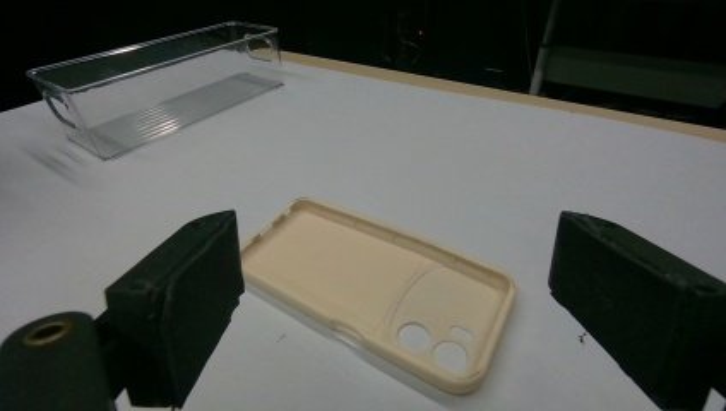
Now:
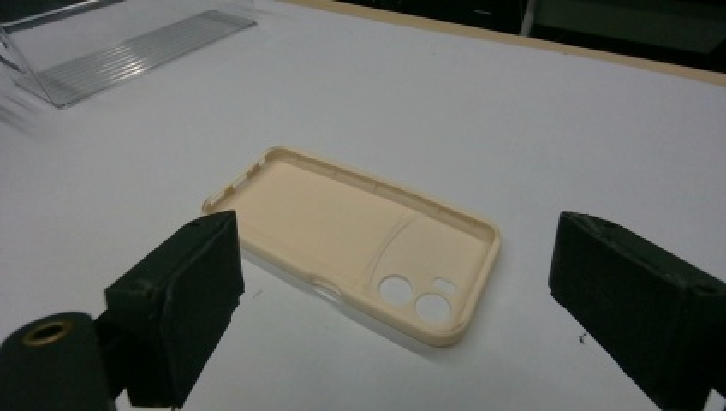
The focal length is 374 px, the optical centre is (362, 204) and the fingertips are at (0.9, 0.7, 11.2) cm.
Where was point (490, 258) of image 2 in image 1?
[505, 308]
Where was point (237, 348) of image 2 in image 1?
[259, 391]
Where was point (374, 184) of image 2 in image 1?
[392, 234]
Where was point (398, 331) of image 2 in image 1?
[416, 378]
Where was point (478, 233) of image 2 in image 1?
[493, 283]
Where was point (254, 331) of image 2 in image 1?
[276, 374]
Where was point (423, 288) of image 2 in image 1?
[441, 336]
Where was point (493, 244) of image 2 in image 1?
[508, 293]
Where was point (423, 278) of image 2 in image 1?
[441, 326]
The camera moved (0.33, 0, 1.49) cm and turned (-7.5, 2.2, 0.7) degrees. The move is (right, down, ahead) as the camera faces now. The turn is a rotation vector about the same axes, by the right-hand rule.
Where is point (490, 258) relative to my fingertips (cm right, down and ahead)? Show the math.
Same point in image 1: (505, 308)
Lens distortion: small
Without the rotation = (505, 308) rotated by (7.5, -2.2, -0.7) degrees = (486, 254)
Parallax in x = 486 - 490 = -4 px, too small to triangulate
Depth ≈ 19.5 cm
Right of the camera = (x - centre x) * depth / focal length = (490 - 362) * 19.5 / 374 = 6.7 cm
Down from the camera = (y - centre y) * depth / focal length = (258 - 204) * 19.5 / 374 = 2.8 cm
Offset = (right, down, depth) - fingertips = (6.7, 2.8, 19.5) - (0.9, 0.7, 11.2) = (5.8, 2.1, 8.3) cm
Would closing now pinch that exact spot? no
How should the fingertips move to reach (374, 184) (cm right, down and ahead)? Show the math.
Same point in image 1: (392, 234)
Lens distortion: small
Without the rotation = (392, 234) rotated by (7.5, -2.2, -0.7) degrees = (378, 185)
Parallax in x = 378 - 374 = 4 px, too small to triangulate
Depth ≈ 24.6 cm
Right of the camera = (x - centre x) * depth / focal length = (374 - 362) * 24.6 / 374 = 0.8 cm
Down from the camera = (y - centre y) * depth / focal length = (184 - 204) * 24.6 / 374 = -1.3 cm
Offset = (right, down, depth) - fingertips = (0.8, -1.3, 24.6) - (0.9, 0.7, 11.2) = (-0.1, -2.0, 13.4) cm
Would closing now pinch that exact spot? no
